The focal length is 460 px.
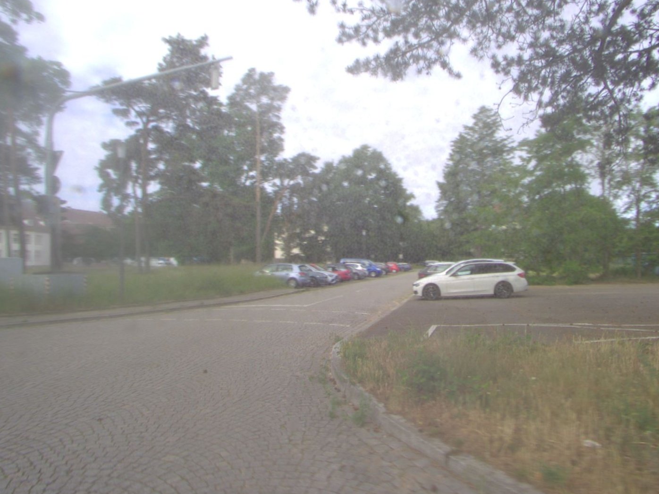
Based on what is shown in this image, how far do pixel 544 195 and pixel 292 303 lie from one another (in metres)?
17.9

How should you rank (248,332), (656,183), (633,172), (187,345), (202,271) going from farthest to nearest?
(633,172), (656,183), (202,271), (248,332), (187,345)

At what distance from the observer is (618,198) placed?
28.1m

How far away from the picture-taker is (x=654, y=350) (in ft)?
20.2

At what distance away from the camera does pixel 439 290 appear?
18346 mm

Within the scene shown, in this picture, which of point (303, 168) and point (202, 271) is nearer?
point (202, 271)

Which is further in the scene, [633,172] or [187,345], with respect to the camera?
[633,172]

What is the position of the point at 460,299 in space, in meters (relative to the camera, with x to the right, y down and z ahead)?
(5.29, 2.03, 18.30)

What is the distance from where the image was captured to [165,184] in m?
33.8

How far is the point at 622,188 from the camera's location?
24.6m

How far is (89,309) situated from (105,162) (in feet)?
60.9

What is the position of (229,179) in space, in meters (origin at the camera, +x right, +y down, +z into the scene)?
(-15.69, -10.21, 74.63)

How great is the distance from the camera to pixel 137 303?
1635 centimetres

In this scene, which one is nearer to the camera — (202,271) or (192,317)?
(192,317)

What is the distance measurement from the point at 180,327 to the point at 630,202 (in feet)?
93.6

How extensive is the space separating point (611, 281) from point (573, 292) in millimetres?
7627

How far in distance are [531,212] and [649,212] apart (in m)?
6.12

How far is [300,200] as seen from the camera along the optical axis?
76.9 m

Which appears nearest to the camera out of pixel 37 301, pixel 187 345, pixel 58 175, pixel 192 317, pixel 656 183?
pixel 187 345

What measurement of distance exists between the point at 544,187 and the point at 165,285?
20.4 metres

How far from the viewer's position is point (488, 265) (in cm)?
1793

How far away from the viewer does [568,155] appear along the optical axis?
2741 cm

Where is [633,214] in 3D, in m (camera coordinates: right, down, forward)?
(15.69, -1.61, 22.93)
